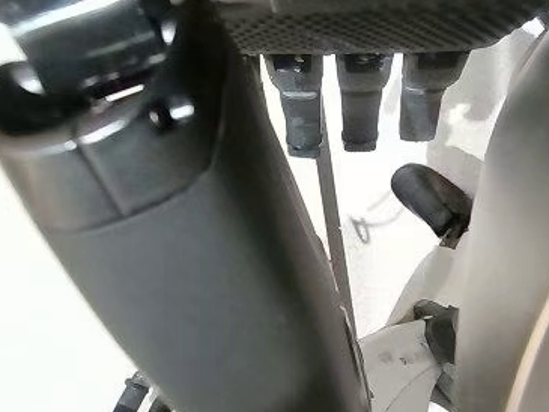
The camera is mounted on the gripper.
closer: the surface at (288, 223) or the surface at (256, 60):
the surface at (288, 223)
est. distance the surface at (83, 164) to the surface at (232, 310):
2.8 cm
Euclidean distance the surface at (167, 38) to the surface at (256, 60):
7.5 cm
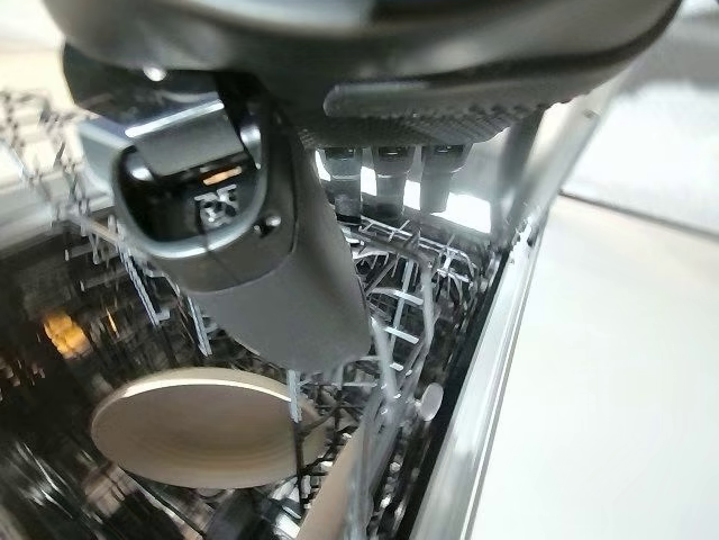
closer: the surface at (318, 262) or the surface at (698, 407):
the surface at (318, 262)
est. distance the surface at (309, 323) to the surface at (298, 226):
2.7 cm
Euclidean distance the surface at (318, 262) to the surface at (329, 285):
0.9 cm
